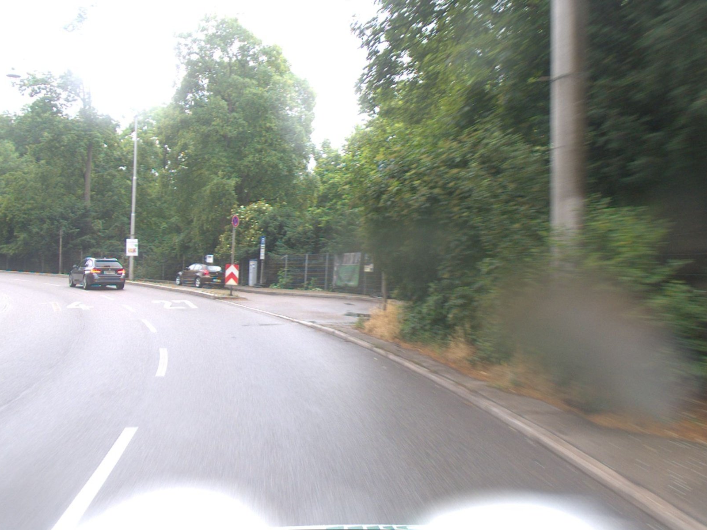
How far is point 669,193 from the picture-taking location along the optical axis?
364 inches

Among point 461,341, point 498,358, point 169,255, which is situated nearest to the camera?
point 498,358

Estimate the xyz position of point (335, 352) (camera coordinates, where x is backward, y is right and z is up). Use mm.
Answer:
(-12067, -311, -1413)

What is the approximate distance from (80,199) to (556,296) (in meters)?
71.9

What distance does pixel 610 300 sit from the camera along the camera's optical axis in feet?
23.9

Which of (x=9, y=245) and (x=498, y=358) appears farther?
(x=9, y=245)

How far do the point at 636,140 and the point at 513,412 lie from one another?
3.35m

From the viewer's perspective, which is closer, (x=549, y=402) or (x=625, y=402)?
(x=625, y=402)

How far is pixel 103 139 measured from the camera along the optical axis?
6243 centimetres

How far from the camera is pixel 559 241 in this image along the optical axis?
715cm

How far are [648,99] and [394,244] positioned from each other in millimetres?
5555

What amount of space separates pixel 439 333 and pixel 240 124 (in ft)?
128

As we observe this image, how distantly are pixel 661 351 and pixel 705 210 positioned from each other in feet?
5.12

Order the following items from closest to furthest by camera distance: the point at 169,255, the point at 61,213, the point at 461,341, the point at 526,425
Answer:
the point at 526,425, the point at 461,341, the point at 169,255, the point at 61,213

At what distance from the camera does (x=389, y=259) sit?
13002 millimetres

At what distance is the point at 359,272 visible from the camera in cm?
3356

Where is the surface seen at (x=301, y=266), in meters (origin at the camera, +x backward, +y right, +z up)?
(-42.68, -3.13, -0.05)

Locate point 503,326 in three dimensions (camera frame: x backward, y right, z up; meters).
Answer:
(-10.20, 2.13, -0.83)

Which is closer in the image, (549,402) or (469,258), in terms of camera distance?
(549,402)

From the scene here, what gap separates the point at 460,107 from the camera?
1317 centimetres

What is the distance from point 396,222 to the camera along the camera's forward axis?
13.2 m

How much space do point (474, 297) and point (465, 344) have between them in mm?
899

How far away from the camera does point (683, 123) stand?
739 cm
